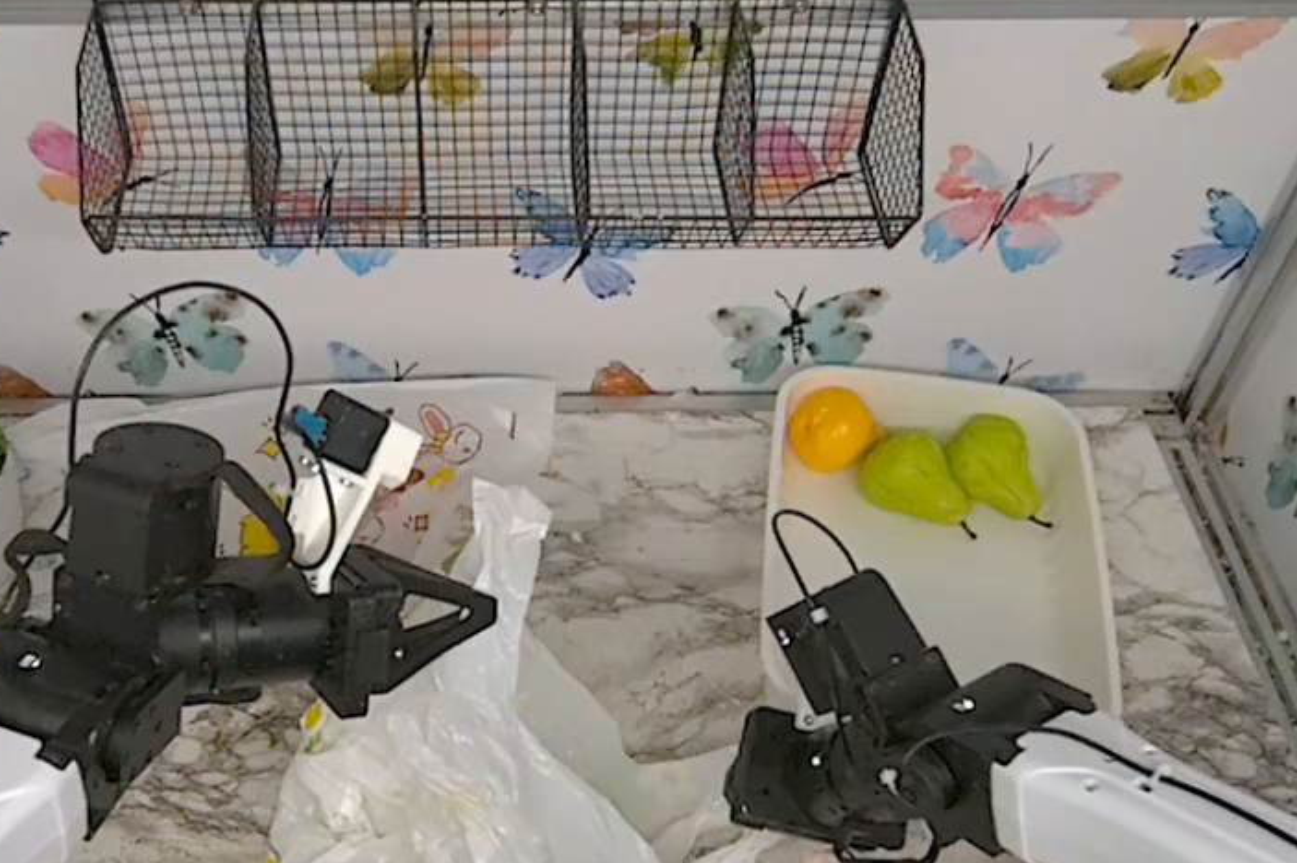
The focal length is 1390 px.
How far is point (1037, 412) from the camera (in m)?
1.145
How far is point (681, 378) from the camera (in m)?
1.257
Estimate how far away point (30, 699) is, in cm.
56.3
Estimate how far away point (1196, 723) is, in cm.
103.2
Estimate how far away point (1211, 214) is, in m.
1.124
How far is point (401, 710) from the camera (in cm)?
75.6
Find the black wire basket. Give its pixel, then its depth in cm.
(666, 93), 99.9 cm
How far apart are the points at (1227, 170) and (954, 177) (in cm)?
20.9
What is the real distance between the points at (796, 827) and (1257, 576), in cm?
63.0
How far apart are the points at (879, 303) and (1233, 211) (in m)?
0.281
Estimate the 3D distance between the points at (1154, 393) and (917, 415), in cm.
28.2
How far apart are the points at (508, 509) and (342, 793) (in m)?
0.243
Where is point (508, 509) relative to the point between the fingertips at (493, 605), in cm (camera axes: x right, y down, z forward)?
0.9, -5.1, 3.7
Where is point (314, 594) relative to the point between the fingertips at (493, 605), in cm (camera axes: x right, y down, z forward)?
-8.7, -0.8, -6.4
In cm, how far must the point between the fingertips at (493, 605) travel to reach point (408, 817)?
20.3
